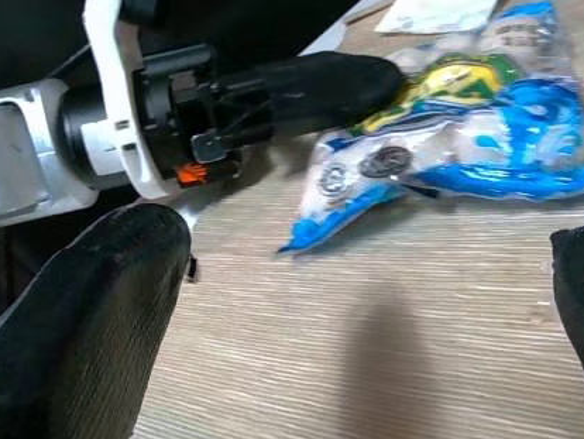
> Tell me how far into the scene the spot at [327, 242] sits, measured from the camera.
8 in, roughly.
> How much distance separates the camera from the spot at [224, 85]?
Around 9 in.
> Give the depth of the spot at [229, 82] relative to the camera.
About 9 in.
